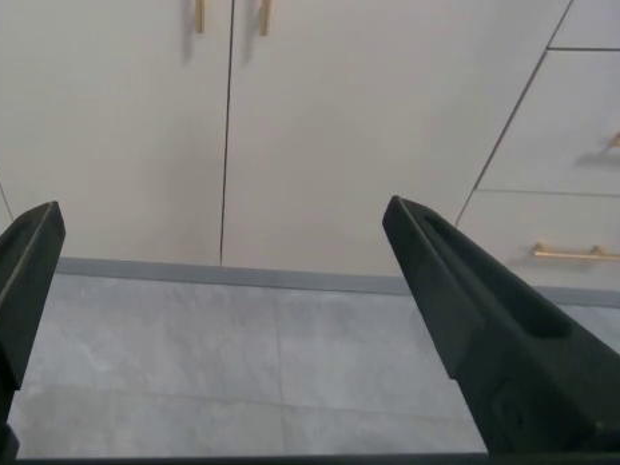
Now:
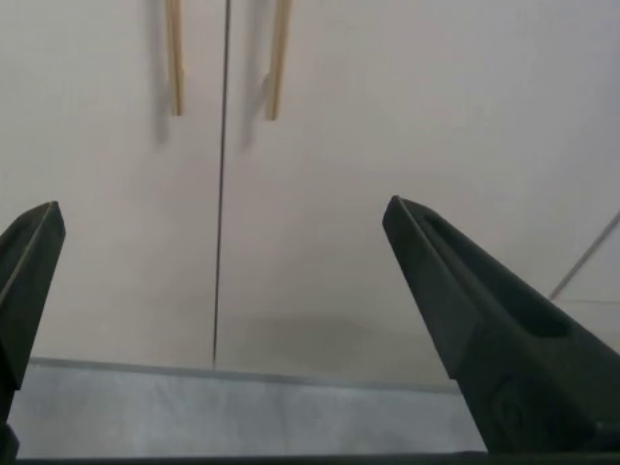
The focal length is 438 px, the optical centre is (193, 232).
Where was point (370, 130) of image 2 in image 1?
[330, 44]
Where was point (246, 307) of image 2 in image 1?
[246, 201]
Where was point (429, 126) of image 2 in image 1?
[370, 41]
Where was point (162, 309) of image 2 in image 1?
[182, 203]
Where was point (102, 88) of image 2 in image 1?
[150, 14]
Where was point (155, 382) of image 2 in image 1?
[171, 288]
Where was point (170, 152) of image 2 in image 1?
[194, 64]
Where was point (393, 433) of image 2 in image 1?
[365, 323]
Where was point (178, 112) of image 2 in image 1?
[200, 30]
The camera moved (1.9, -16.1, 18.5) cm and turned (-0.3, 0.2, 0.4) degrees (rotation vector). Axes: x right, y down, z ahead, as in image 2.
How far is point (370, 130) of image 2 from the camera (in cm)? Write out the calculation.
Same point in image 1: (330, 44)
Lens distortion: small
With the camera's turn undone = (330, 44) rotated by (0.3, -0.2, -0.4) degrees = (327, 41)
Shift in y = 41 − 130 = -89 px
Pixels from centre = 41 − 232 = -191 px
Depth = (focal length × move down − pixels from centre × move ahead) / shift = (438 × (-16.1) − (-191) × 18.5) / (-89) = (-7051.8 − (-3533.5)) / (-89) = -3518.3 / (-89) = 39.5 cm
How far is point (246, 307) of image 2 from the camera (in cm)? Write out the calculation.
Same point in image 1: (246, 201)
Lens distortion: small
With the camera's turn undone = (246, 201) rotated by (0.3, -0.2, -0.4) degrees = (244, 198)
Shift in y = 198 − 307 = -109 px
Pixels from centre = 198 − 232 = -34 px
Depth = (focal length × move down − pixels from centre × move ahead) / shift = (438 × (-16.1) − (-34) × 18.5) / (-109) = (-7051.8 − (-629)) / (-109) = -6422.8 / (-109) = 58.9 cm
